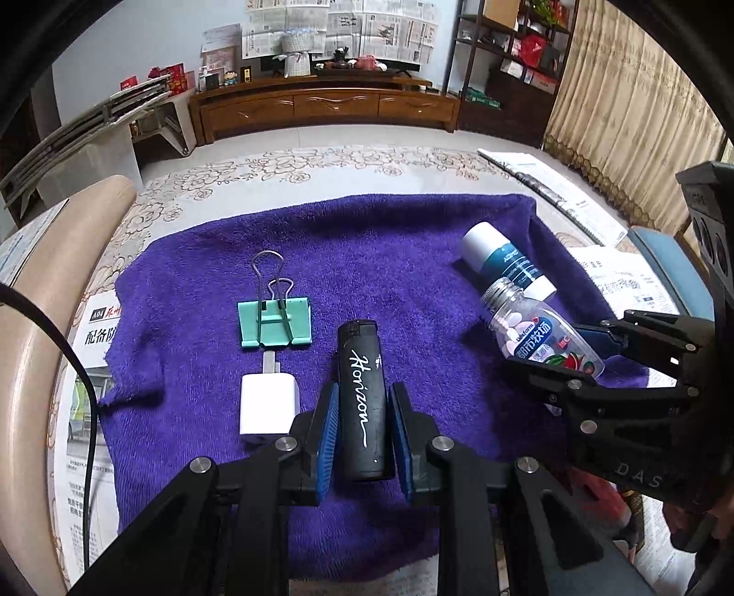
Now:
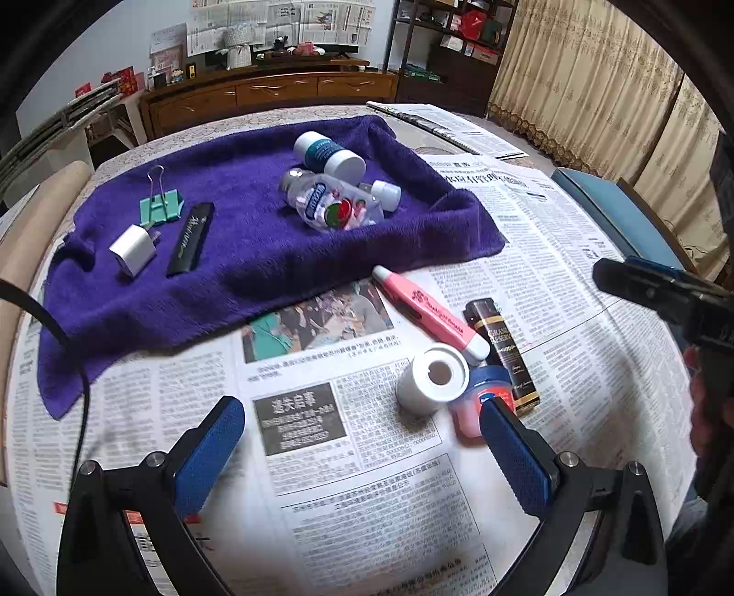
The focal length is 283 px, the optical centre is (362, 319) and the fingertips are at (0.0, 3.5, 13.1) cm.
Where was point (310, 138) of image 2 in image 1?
[490, 239]
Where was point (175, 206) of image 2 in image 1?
[305, 324]
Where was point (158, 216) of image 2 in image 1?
[273, 335]
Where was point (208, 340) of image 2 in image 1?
[409, 563]
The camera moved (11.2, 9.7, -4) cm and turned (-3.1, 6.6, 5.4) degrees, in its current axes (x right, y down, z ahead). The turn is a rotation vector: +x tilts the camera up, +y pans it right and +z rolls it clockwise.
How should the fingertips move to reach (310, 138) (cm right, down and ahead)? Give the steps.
Match in image 1: (490, 239)
Lens distortion: too large to triangulate
Depth ≈ 22.5 cm
Right of the camera ≈ -4.9 cm
Down from the camera ≈ -17.1 cm
Offset = (right, down, depth) − fingertips = (-4.9, -17.1, 22.5) − (0.0, 3.5, 13.1) = (-4.9, -20.6, 9.4) cm
Between the fingers? no
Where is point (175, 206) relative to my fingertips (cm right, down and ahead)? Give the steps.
Match in image 1: (305, 324)
Lens distortion: too large to triangulate
Depth ≈ 19.1 cm
Right of the camera ≈ -16.2 cm
Down from the camera ≈ -9.8 cm
Offset = (right, down, depth) − fingertips = (-16.2, -9.8, 19.1) − (0.0, 3.5, 13.1) = (-16.2, -13.3, 6.0) cm
Between the fingers? no
